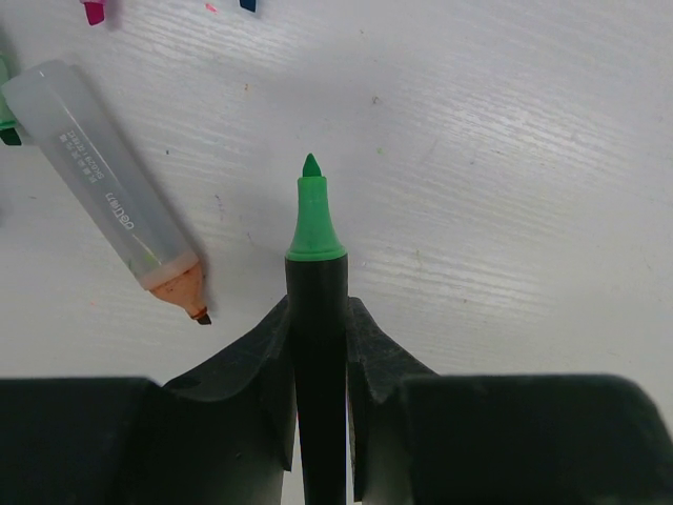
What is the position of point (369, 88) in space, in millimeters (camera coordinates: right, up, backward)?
(11, 60, -146)

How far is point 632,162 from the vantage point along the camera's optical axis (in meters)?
0.165

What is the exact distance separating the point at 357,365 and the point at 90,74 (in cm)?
13.1

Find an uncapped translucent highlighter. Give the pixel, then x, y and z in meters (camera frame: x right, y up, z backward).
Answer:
(110, 195), at (-0.078, 0.022, -0.139)

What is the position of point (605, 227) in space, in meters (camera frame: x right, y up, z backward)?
(0.114, 0.013, -0.174)

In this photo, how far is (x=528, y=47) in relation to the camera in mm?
146

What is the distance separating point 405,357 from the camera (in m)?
0.089

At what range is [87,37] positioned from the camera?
13.2 cm

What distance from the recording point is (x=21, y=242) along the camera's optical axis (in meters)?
0.154

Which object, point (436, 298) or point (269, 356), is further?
point (436, 298)

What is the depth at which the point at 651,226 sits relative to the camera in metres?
0.176

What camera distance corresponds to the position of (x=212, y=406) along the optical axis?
1.78 inches

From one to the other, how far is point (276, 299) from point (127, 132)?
0.273ft

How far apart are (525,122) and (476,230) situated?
0.045m

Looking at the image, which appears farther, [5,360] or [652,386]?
[652,386]

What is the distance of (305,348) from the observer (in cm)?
11.2

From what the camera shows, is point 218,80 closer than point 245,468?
No

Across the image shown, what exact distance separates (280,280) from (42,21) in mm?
116
